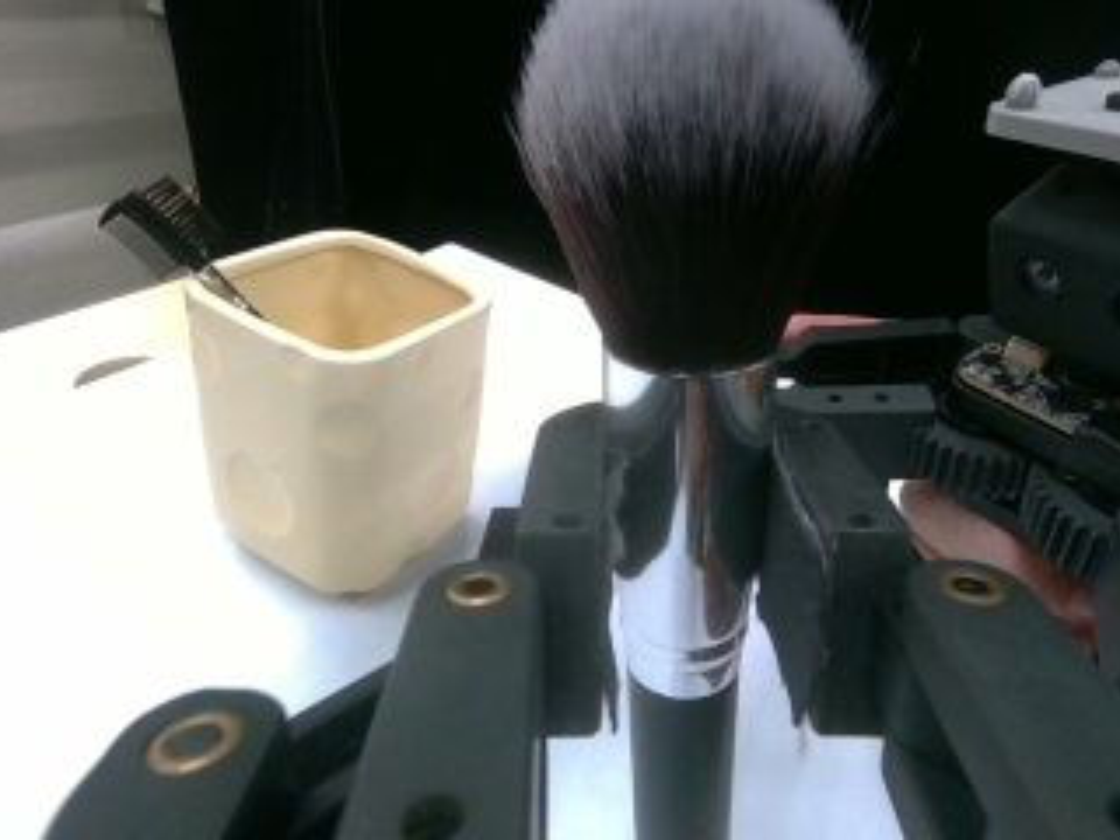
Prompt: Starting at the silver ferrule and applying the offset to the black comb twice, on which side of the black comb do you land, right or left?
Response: Left.

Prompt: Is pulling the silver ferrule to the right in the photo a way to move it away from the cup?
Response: Yes.

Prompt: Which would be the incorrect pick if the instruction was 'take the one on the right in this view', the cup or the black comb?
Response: The black comb.

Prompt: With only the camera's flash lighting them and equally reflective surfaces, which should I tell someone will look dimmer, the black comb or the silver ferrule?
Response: The black comb.

